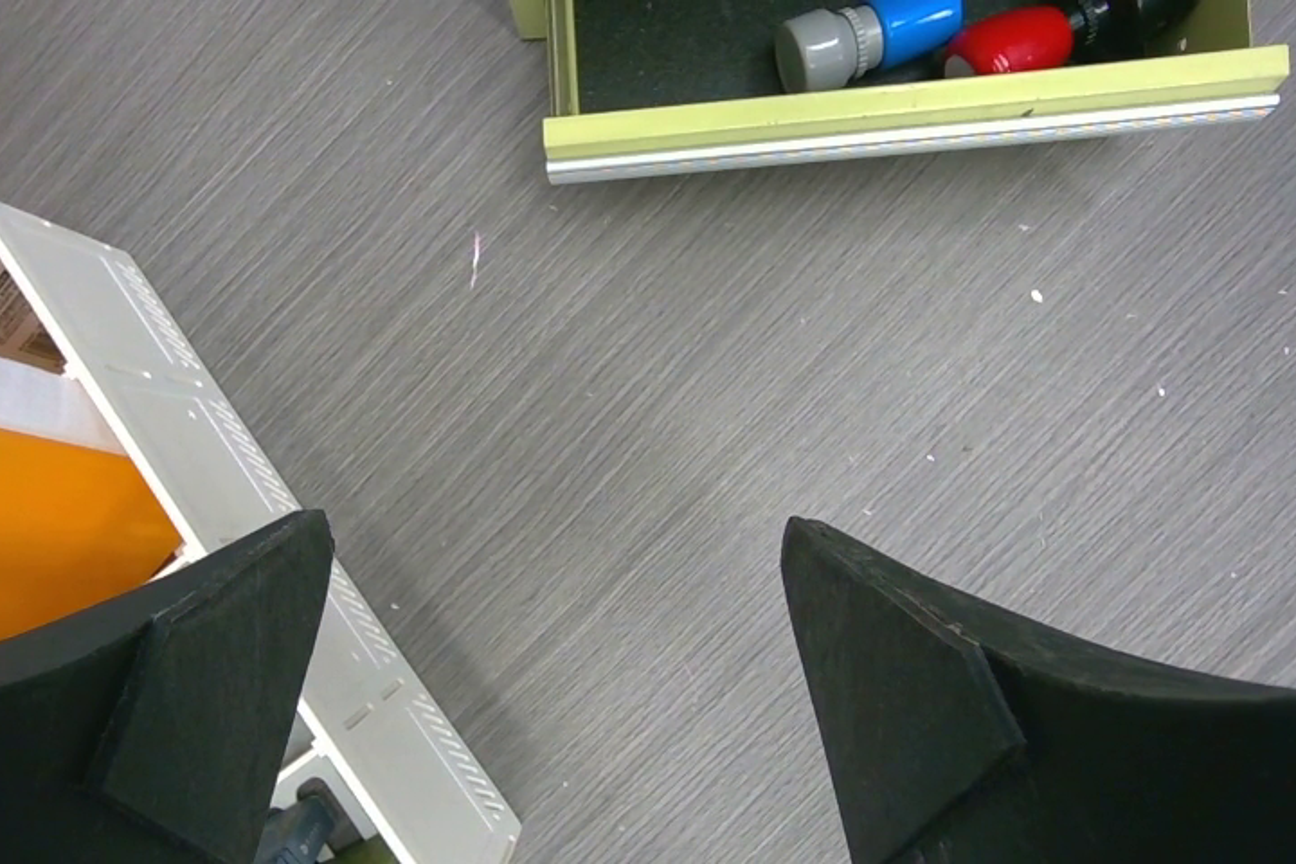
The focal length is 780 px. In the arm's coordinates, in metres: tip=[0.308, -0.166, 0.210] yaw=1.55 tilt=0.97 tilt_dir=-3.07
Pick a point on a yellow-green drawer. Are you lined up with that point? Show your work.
Yellow-green drawer: pixel (1210, 80)
Where the gripper would land, going straight down: (619, 516)
Gap right in the image ≈ 0.197 m
Gap up in the image ≈ 0.141 m
Image right, in the arm's axes = (cos(yaw), sin(yaw)) = (cos(1.55), sin(1.55)) = (0.021, 1.000)
Image up, in the arm's axes = (-sin(yaw), cos(yaw)) = (-1.000, 0.021)
Move = gap right * image right + gap up * image up = 0.197 * (0.021, 1.000) + 0.141 * (-1.000, 0.021) = (-0.137, 0.200) m
New position = tip + move = (0.308, -0.166) + (-0.137, 0.200) = (0.171, 0.034) m
Length of the move = sqrt((-0.137)^2 + 0.200^2) = 0.242 m
Lined up (within 0.02 m)? 0.242 >= 0.02, so no
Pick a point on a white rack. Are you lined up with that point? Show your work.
White rack: pixel (389, 755)
Where the gripper would land, going straight down: (619, 516)
Gap right in the image ≈ -0.082 m
Gap up in the image ≈ -0.087 m
Image right, in the arm's axes = (cos(yaw), sin(yaw)) = (cos(1.55), sin(1.55)) = (0.021, 1.000)
Image up, in the arm's axes = (-sin(yaw), cos(yaw)) = (-1.000, 0.021)
Move = gap right * image right + gap up * image up = -0.082 * (0.021, 1.000) + (-0.087) * (-1.000, 0.021) = (0.085, -0.084) m
New position = tip + move = (0.308, -0.166) + (0.085, -0.084) = (0.393, -0.250) m
Length of the move = sqrt(0.085^2 + (-0.084)^2) = 0.120 m
Lined up (within 0.02 m)? 0.120 >= 0.02, so no
